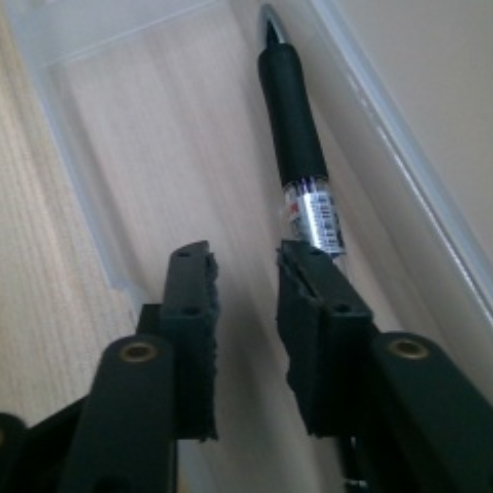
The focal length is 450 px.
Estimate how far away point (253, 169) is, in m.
0.120
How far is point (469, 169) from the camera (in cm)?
11.9
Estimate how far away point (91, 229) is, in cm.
11.8
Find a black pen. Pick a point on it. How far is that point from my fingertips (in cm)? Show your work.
Where the fingertips would meet: pixel (241, 280), depth ≈ 11.2 cm
Black pen: pixel (311, 214), depth ≈ 10.1 cm
Forward = object depth − fingertip depth = 10.1 − 11.2 = -1.1 cm
Right of the fingertips ≈ 1.5 cm
Down from the fingertips ≈ -1.6 cm
Distance = √(forward² + right² + down²) = √((-1.1)² + 1.5² + (-1.6)²) = 2.5 cm
